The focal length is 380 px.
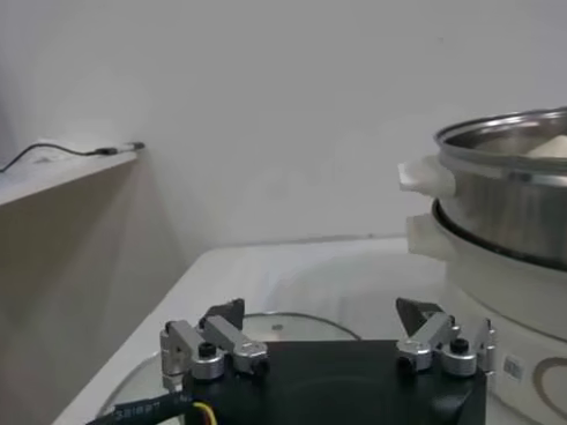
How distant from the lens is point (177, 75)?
68.3 centimetres

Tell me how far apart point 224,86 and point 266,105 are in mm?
81

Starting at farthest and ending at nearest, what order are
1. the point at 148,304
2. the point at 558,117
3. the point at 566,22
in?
the point at 148,304 → the point at 566,22 → the point at 558,117

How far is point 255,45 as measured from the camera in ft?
2.110

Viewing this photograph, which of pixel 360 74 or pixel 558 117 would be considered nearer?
pixel 558 117

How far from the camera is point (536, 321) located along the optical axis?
26.2cm

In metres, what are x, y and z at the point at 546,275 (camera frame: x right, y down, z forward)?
(0.174, 0.041, 0.240)

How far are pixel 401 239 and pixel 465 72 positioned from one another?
29.7cm

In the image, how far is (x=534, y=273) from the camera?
0.814ft

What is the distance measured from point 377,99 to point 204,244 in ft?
1.402

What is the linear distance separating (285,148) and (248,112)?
0.091 metres

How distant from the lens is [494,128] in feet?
1.358

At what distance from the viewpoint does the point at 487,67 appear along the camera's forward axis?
58.6 centimetres

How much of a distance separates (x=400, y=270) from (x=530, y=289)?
315 millimetres

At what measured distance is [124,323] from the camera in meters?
0.869

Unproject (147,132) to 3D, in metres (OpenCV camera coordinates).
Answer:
(-0.255, -0.151, 0.725)

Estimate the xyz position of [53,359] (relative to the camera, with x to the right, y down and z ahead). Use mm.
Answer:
(-559, 358, 940)

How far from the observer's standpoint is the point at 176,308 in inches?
22.02

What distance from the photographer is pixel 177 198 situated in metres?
0.753

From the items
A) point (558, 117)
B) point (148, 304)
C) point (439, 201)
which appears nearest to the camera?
point (439, 201)

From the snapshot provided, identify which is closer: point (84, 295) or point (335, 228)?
point (335, 228)

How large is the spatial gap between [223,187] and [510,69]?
1.730 feet

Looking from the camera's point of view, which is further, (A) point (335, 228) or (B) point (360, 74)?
(A) point (335, 228)
